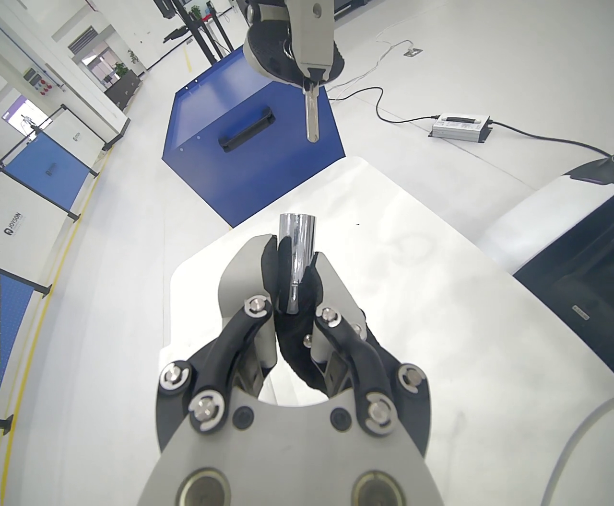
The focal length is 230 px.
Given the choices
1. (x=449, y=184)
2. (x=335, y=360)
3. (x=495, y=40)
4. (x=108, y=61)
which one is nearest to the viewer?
(x=335, y=360)

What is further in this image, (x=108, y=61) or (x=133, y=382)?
(x=108, y=61)

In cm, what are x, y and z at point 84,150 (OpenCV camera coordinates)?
(-413.4, -212.4, 426.4)

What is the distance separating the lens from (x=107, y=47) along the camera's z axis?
4707mm

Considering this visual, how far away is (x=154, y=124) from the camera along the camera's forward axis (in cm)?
427.0

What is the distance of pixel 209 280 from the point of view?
558 mm

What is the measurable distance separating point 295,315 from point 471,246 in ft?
1.20

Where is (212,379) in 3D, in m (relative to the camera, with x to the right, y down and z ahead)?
(-0.023, 0.035, 0.065)

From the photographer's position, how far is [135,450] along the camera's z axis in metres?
1.07

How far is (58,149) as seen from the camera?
143.46 inches

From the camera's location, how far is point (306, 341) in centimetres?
10.6

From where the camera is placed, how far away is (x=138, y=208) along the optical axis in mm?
2521

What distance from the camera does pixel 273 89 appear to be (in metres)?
0.49

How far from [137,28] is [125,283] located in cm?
643.1

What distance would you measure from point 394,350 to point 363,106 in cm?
199.6

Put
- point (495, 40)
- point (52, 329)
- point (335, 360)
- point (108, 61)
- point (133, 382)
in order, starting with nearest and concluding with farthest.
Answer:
point (335, 360)
point (133, 382)
point (495, 40)
point (52, 329)
point (108, 61)

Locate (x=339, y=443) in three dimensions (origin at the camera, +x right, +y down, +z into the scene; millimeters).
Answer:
(12, 47, 56)

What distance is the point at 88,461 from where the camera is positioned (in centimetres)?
113.1

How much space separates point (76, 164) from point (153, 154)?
1974 millimetres

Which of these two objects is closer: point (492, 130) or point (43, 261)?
point (492, 130)

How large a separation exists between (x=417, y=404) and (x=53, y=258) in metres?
4.24

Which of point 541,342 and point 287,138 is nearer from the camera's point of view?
point 541,342

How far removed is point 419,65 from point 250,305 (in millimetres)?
2486
